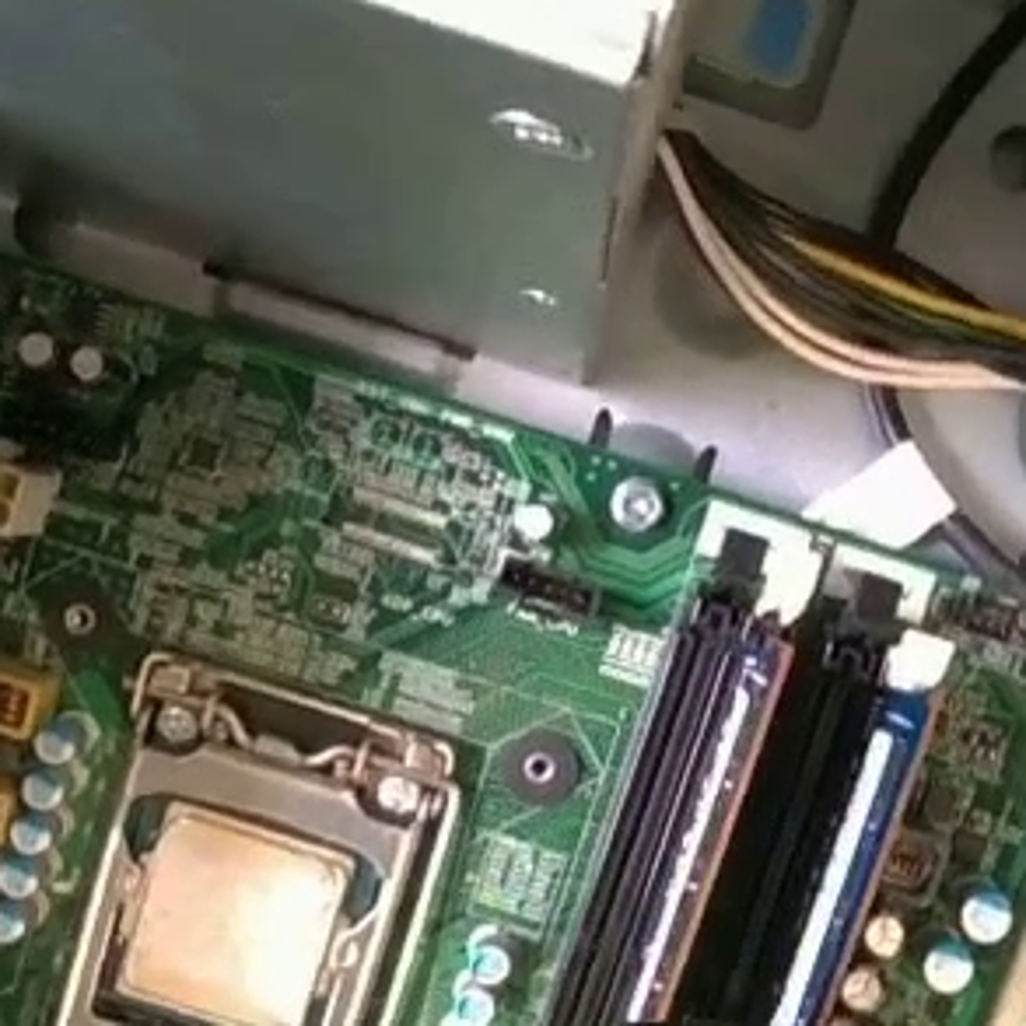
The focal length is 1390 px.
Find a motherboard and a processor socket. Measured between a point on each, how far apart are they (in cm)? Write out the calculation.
Motherboard: at (176, 754), depth ≈ 21.4 cm
Processor socket: at (285, 821), depth ≈ 21.4 cm
Difference across the image ≈ 2.0 cm
Depth difference = 21.4 - 21.4 = 0.0 cm
Distance = √(difference across the image² + depth difference²) = √(2.0² + 0.0²) = 2.0 cm
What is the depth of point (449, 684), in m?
0.217
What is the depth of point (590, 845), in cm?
22.0
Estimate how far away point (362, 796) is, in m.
0.216
